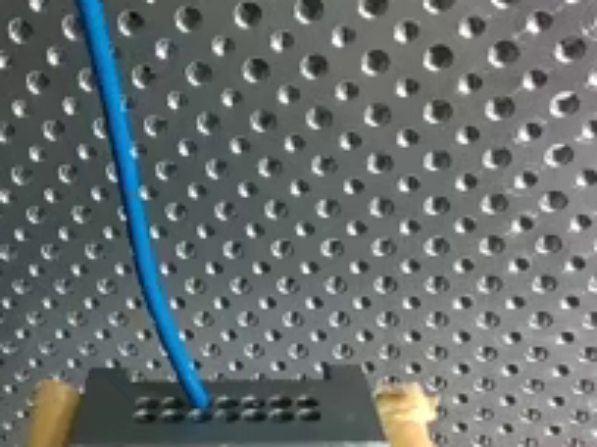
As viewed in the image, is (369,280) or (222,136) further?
(369,280)

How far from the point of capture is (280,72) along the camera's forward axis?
30.4 cm

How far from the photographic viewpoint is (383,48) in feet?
0.969

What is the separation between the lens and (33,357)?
41.2 cm

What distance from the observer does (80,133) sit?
0.328 metres

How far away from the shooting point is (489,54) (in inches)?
11.62

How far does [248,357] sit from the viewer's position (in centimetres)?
39.6

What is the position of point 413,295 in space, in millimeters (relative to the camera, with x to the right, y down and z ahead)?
(46, 29, 364)

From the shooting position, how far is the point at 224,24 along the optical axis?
11.60 inches

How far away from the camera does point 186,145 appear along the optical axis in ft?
1.084

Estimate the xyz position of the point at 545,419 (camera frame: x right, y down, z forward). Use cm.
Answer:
(11.0, 8.7, 40.2)

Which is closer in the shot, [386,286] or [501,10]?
[501,10]

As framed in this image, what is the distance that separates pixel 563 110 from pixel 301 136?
3.43 inches

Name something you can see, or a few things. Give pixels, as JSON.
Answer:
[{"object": "blue cable", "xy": [124, 157]}, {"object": "grey perforated connector", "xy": [224, 430]}]

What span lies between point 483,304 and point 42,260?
18.4 centimetres

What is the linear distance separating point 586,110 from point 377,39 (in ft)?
0.238

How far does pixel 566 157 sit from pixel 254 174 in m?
0.109

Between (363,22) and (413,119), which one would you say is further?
(413,119)
